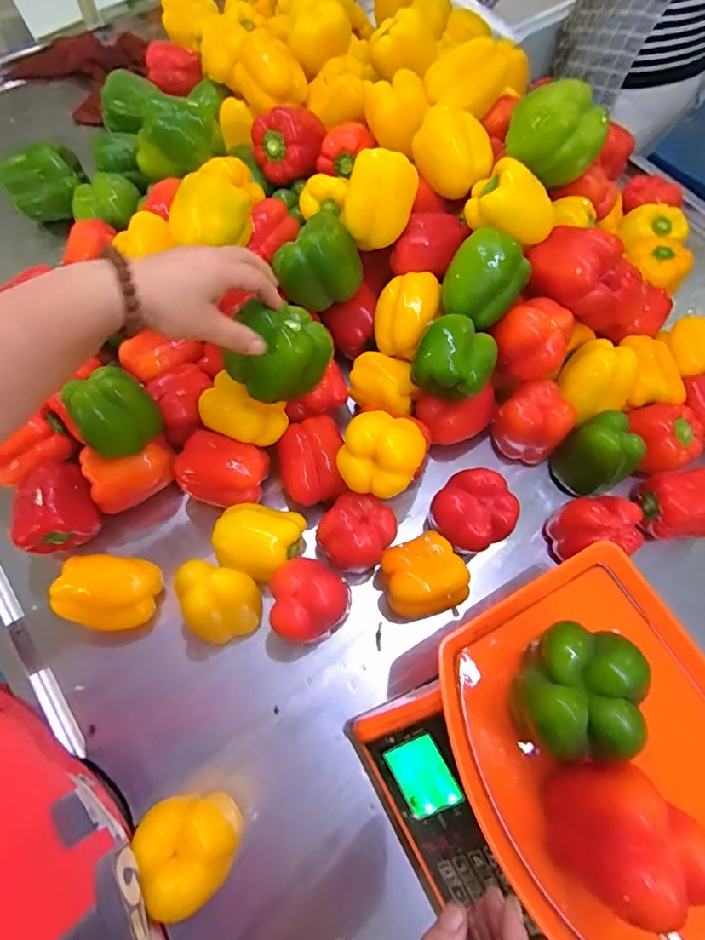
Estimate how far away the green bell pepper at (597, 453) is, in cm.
54.0
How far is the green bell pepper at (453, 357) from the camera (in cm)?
51.5
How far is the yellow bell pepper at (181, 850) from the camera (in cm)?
38.3
